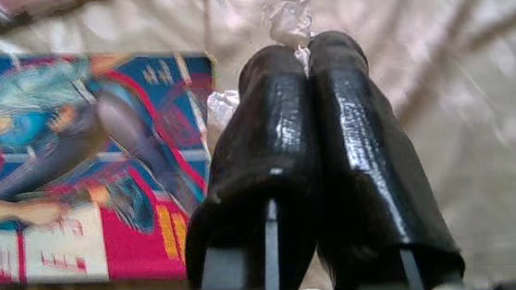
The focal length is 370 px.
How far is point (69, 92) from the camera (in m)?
0.238
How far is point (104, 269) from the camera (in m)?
0.197
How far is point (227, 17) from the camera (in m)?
0.288
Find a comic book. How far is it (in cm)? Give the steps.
Pixel: (105, 158)
Endpoints: (105, 54), (105, 280)
Apparent size = 280 - 54 = 226 px
True size: about 14.1 cm
Distance = focal length * true size / apparent size = 370 * 14.1 / 226 = 23.1 cm
